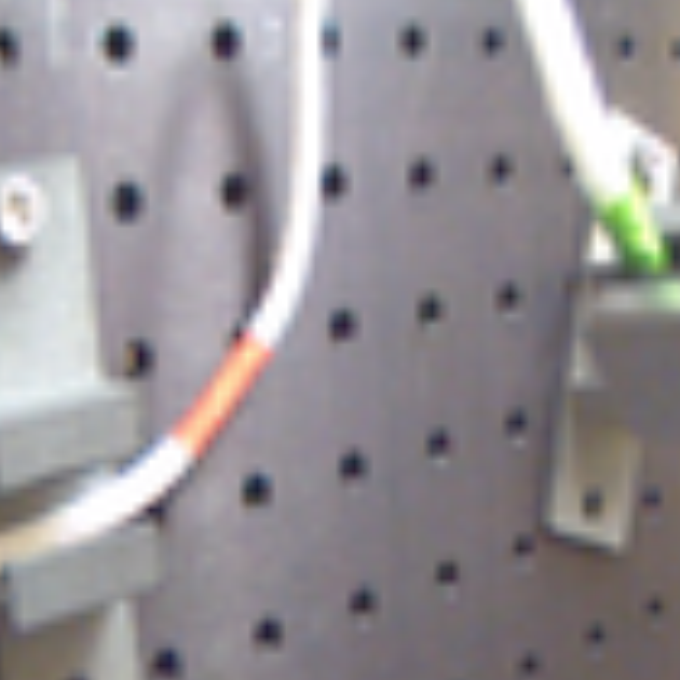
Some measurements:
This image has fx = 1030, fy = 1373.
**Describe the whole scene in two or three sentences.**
A grey board with rows of dark round holes fills most of the blurry view. Two white cables run down from the top, one with an orange-red band and the other with a green section near its end. Grey mounted parts sit at the left and right sides.

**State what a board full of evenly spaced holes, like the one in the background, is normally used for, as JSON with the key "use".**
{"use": "mounting or hanging tools, fixtures and other parts"}

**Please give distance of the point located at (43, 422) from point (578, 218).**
15.4cm

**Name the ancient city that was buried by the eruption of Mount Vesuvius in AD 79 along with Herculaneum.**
Pompeii

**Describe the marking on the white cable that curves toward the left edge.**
It has an orange-red band around one section.

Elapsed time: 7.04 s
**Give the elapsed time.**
7.04 s

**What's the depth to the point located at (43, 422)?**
17.2cm

